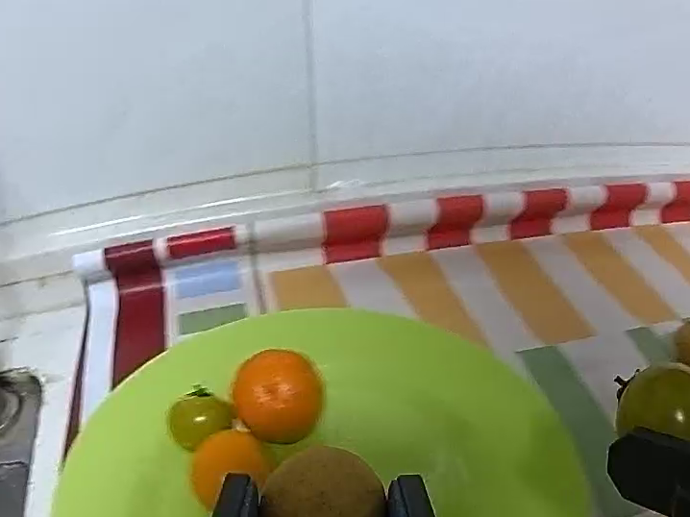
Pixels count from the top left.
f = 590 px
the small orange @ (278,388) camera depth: 25 centimeters
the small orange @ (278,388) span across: 4 centimeters
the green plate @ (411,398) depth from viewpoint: 28 centimeters
